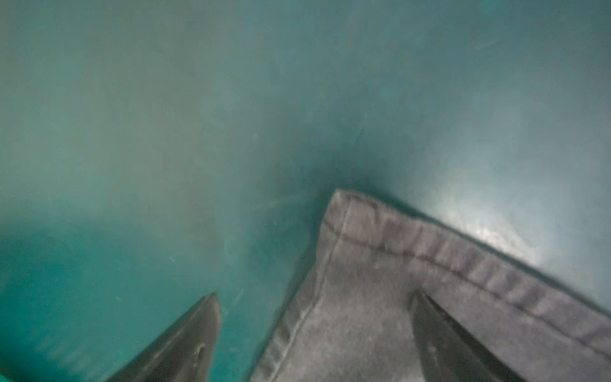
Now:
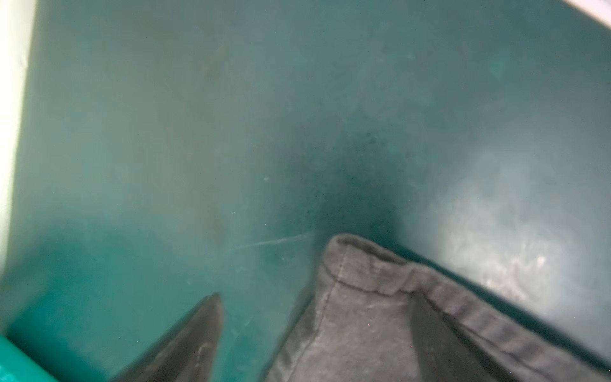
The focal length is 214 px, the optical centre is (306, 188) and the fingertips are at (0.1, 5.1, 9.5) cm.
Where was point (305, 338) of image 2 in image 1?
[304, 306]
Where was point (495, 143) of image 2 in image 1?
[486, 85]
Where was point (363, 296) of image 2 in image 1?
[368, 253]
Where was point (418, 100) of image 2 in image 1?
[410, 42]
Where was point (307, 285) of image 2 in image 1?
[306, 248]
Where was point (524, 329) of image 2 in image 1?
[526, 274]
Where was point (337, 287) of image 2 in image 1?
[340, 244]
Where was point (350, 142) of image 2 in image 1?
[343, 90]
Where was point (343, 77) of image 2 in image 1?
[334, 21]
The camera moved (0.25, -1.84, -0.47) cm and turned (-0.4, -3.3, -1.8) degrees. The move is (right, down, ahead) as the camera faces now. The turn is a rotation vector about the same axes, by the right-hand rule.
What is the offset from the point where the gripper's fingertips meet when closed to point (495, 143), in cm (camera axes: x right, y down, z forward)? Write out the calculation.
In image 1: (486, 85)
Lens distortion: small
Without the rotation = (486, 85) rotated by (0.4, 3.3, 1.8) degrees = (512, 84)
Parallax in y = 84 - 143 = -59 px
Pixels from centre = 84 - 188 = -104 px
Depth = (focal length × move down - pixels from centre × move ahead) / parallax = (214 × (-1.84) - (-104) × (-0.47)) / (-59) = (-393.76 - 48.88) / (-59) = -442.64 / (-59) = 7.5 cm
Right of the camera = (x - centre x) × depth / focal length = (495 - 306) × 7.5 / 214 = 6.6 cm
Down from the camera = (y - centre y) × depth / focal length = (143 - 188) × 7.5 / 214 = -1.6 cm
From the fingertips = (right, down, depth) - fingertips = (6.6, -1.6, 7.5) - (0.1, 5.1, 9.5) = (6.5, -6.7, -2.0) cm
Between the fingers? no
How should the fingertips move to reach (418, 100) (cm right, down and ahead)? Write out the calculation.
In image 1: (410, 42)
Lens distortion: small
Without the rotation = (410, 42) rotated by (0.4, 3.3, 1.8) degrees = (431, 39)
Parallax in y = 39 - 100 = -61 px
Pixels from centre = 39 - 188 = -149 px
Depth = (focal length × move down - pixels from centre × move ahead) / parallax = (214 × (-1.84) - (-149) × (-0.47)) / (-61) = (-393.76 - 70.03) / (-61) = -463.79 / (-61) = 7.6 cm
Right of the camera ≈ 4.0 cm
Down from the camera ≈ -2.9 cm
From the fingertips = (right, down, depth) - fingertips = (4.0, -2.9, 7.6) - (0.1, 5.1, 9.5) = (3.9, -8.0, -1.9) cm
Between the fingers? no
